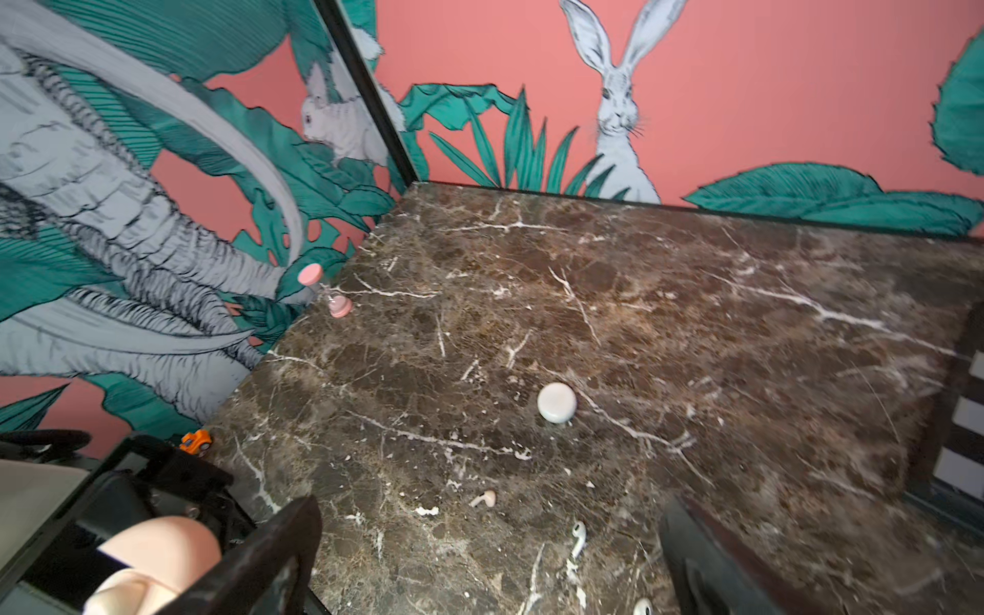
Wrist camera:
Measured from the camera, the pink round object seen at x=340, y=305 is 26.7 inches away.
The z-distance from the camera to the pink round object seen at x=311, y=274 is 24.2 inches.
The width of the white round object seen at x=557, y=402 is 2.0 inches.
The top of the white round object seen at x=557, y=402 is 0.7 inches above the tabletop.
